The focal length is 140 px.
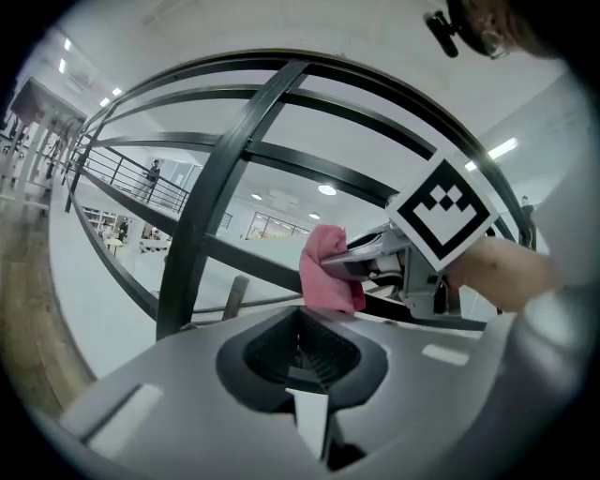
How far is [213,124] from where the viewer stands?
2985mm

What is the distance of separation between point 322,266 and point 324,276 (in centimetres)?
1.4

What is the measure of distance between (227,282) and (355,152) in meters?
3.925

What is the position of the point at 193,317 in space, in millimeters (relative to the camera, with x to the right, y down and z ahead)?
(-1312, 988, 1429)

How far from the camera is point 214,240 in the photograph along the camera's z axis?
0.193 metres

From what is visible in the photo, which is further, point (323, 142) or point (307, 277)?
point (323, 142)

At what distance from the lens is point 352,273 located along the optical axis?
0.166m

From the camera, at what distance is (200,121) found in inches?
105.40

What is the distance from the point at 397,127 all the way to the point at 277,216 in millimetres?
7125

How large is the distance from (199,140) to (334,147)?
3943mm

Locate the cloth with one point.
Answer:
(326, 289)

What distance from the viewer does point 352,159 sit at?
343.0cm

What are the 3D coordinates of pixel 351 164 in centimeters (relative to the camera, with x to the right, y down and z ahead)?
(153.0, -213.9, 361.0)

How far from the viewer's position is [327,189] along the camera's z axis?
335.2 cm

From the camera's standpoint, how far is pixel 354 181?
0.204m

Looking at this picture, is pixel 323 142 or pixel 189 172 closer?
pixel 323 142

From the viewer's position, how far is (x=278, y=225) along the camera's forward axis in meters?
7.187
